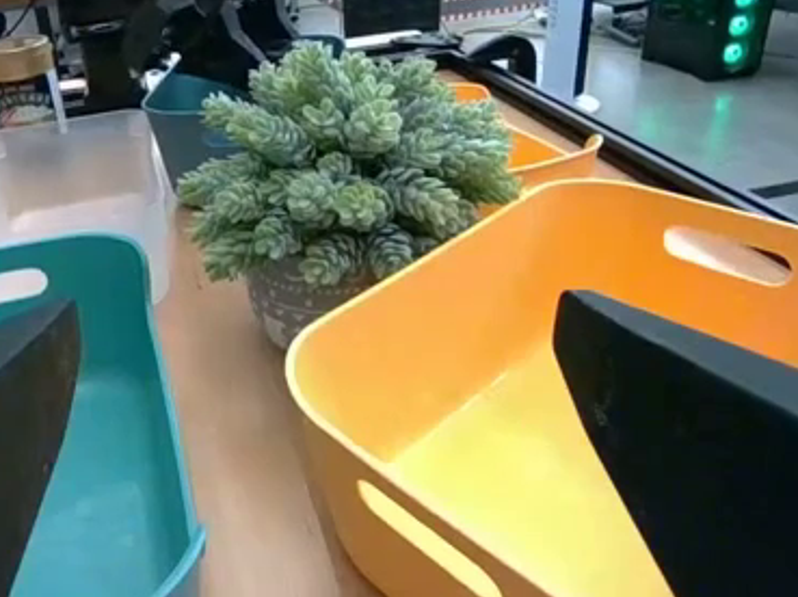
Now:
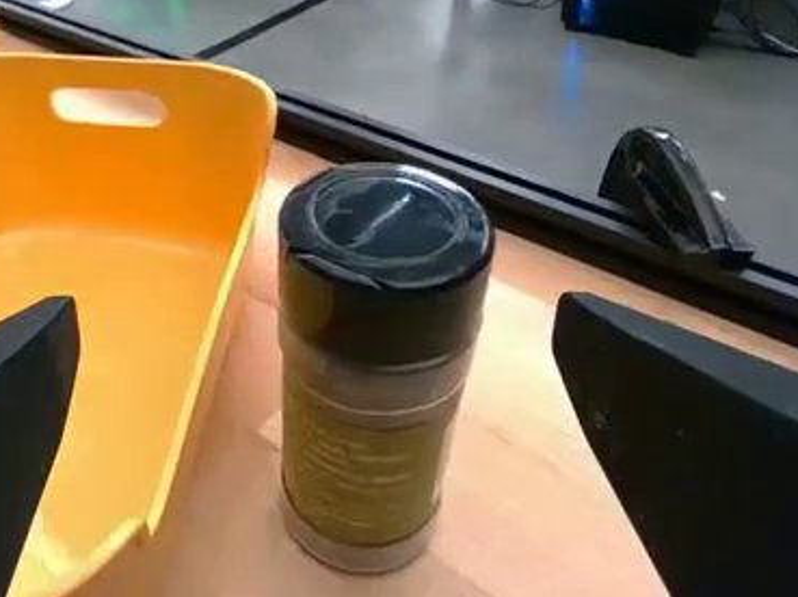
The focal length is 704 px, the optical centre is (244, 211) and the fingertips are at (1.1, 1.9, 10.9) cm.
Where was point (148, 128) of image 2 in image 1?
[767, 286]
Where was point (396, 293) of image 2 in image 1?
out of view
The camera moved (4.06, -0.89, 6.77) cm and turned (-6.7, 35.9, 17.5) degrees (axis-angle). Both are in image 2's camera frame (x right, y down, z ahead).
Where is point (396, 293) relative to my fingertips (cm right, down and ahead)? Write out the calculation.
Match in image 1: out of view, so can't triangulate
Estimated depth ~ 12.5 cm
Right of the camera = (x - centre x) * depth / focal length = (396 - 244) * 12.5 / 704 = 2.7 cm
Down from the camera = (y - centre y) * depth / focal length = (293 - 211) * 12.5 / 704 = 1.5 cm
Offset = (right, down, depth) - fingertips = (2.7, 1.5, 12.5) - (1.1, 1.9, 10.9) = (1.6, -0.4, 1.6) cm
Between the fingers? no
